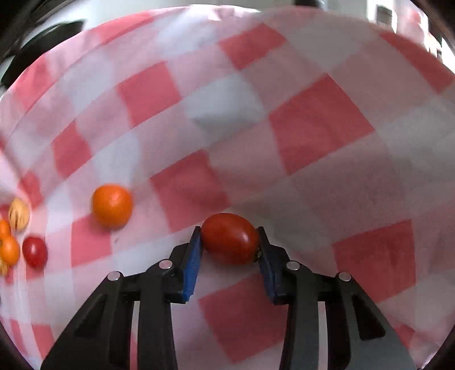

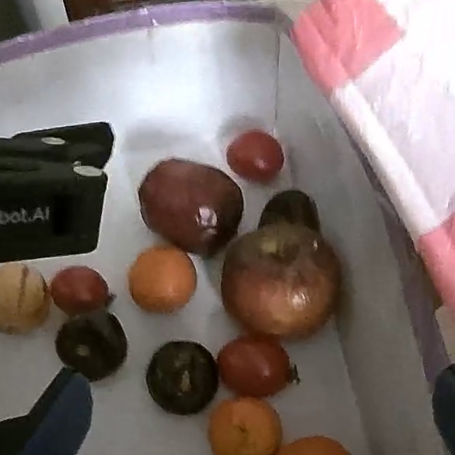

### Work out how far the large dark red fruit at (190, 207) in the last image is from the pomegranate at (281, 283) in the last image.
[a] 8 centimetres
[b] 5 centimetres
[a] 8 centimetres

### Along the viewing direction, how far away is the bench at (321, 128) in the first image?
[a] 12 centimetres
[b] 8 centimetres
[b] 8 centimetres

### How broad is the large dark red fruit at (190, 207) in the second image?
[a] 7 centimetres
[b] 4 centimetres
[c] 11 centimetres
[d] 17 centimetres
[a] 7 centimetres

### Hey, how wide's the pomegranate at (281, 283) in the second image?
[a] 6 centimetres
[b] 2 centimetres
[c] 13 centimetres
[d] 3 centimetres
[a] 6 centimetres

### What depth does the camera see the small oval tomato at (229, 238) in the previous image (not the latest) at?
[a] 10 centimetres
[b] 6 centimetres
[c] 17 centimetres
[a] 10 centimetres

